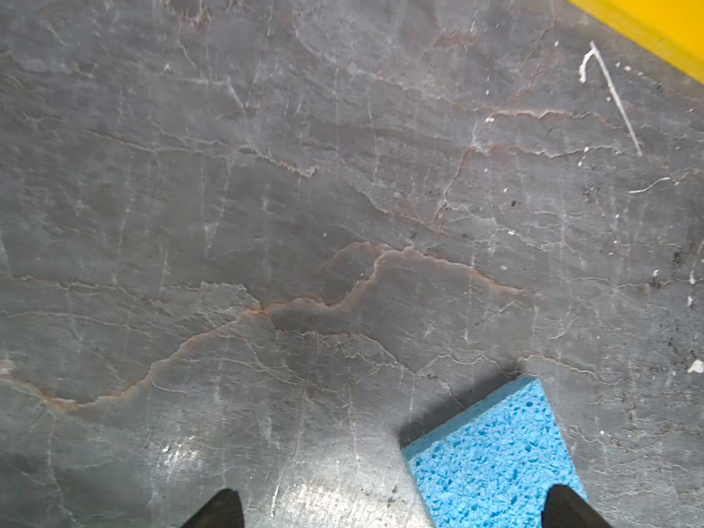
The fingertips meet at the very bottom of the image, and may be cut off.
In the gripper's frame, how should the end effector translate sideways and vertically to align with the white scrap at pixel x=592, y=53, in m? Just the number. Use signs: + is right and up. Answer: +0.122, +0.117
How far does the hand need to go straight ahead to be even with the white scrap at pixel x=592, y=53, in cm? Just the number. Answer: 19.6
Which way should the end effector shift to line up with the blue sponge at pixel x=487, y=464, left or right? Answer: right
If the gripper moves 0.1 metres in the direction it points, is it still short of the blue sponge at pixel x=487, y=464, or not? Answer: No.
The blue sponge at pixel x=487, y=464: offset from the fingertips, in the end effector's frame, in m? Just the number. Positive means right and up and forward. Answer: +0.046, -0.053, +0.062
